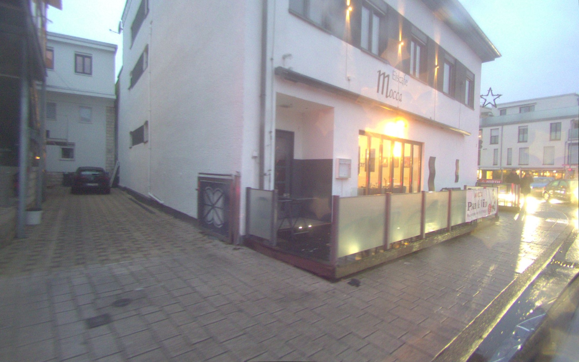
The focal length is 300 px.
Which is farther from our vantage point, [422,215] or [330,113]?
[330,113]

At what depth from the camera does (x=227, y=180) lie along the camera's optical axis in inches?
234

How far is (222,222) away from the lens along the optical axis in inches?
248

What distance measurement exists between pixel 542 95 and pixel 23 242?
5730 centimetres

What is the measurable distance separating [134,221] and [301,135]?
510 cm

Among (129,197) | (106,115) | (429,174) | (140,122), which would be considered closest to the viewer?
(429,174)

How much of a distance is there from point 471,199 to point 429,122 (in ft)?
14.1

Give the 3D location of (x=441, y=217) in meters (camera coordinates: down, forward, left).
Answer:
(0.84, 6.60, -3.42)

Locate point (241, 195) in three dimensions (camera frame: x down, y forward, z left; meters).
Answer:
(0.33, 5.61, 0.82)

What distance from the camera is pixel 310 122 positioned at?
315 inches

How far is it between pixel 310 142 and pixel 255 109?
2606mm

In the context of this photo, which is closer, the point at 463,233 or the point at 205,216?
the point at 205,216

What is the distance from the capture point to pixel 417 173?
1133 cm

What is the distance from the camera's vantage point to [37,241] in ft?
18.5

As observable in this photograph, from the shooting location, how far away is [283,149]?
8761mm

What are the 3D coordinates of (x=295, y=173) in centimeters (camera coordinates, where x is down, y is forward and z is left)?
(-11, 796, -28)

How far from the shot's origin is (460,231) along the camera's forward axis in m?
7.04

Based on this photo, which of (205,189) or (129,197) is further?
(129,197)

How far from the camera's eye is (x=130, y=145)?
17.4 m

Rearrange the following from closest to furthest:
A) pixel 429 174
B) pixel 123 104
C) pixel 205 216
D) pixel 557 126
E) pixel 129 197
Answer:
pixel 205 216, pixel 429 174, pixel 129 197, pixel 123 104, pixel 557 126

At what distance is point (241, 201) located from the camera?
5632 mm

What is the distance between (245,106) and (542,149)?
51.6 metres

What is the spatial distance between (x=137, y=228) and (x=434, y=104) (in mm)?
10890
